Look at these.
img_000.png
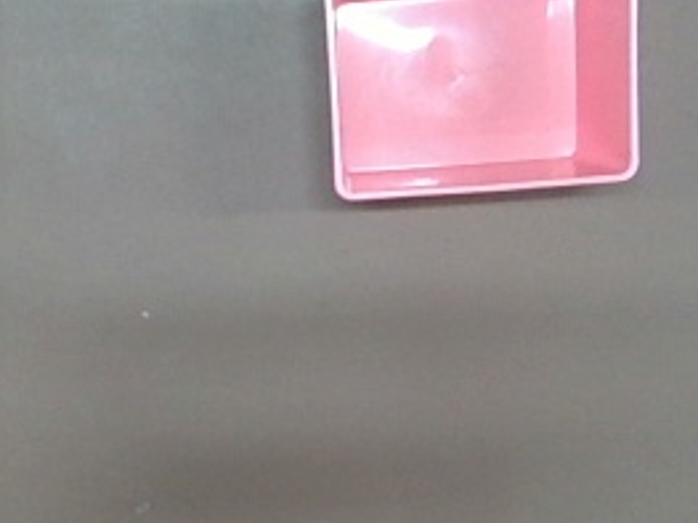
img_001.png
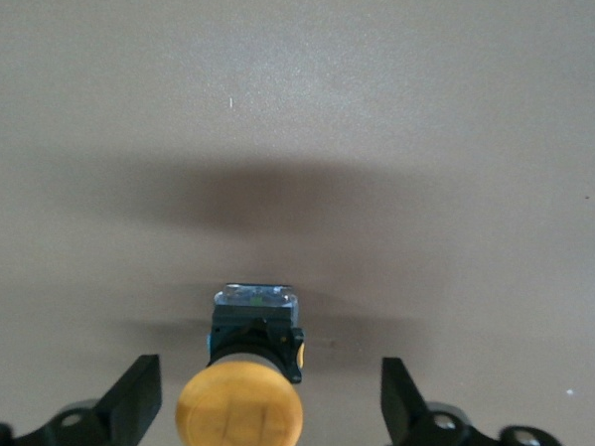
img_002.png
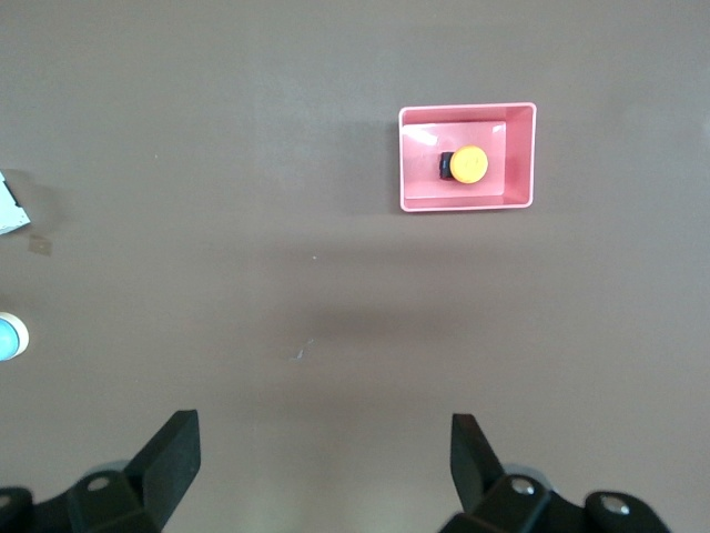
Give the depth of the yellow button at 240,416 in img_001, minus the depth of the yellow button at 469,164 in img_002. -338 mm
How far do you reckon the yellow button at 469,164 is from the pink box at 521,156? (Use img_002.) around 80 mm
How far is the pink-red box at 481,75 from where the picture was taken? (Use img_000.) around 569 mm
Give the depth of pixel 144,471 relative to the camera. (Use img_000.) around 579 mm
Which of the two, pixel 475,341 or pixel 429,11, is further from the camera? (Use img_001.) pixel 475,341
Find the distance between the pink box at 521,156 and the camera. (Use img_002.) around 485 mm
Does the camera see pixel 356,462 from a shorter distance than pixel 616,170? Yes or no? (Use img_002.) no
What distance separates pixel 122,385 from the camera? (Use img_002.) around 588 mm
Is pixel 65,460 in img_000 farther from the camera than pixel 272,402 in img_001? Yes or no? yes
